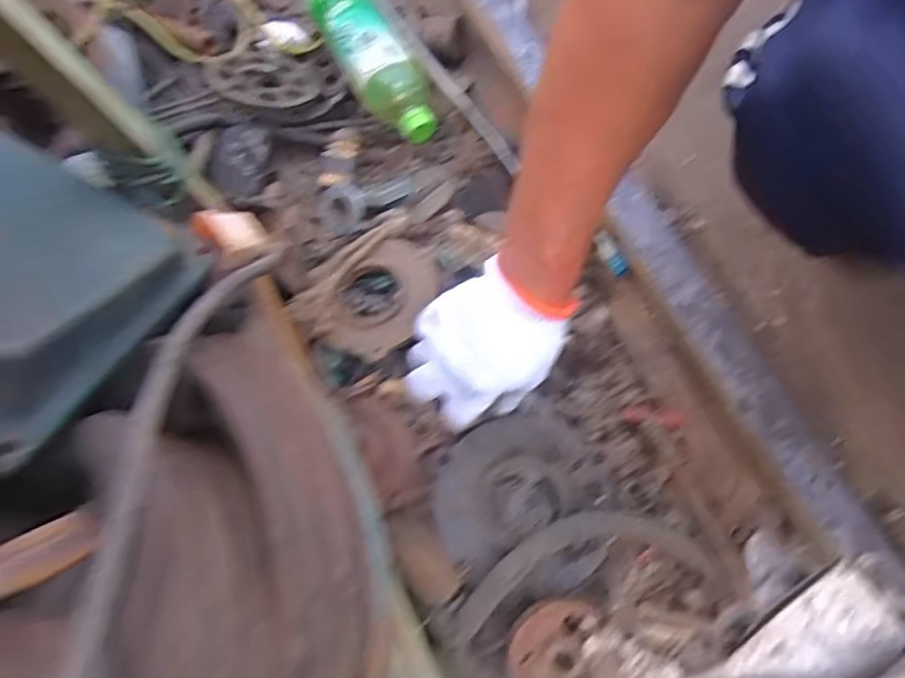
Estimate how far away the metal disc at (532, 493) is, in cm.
54.6
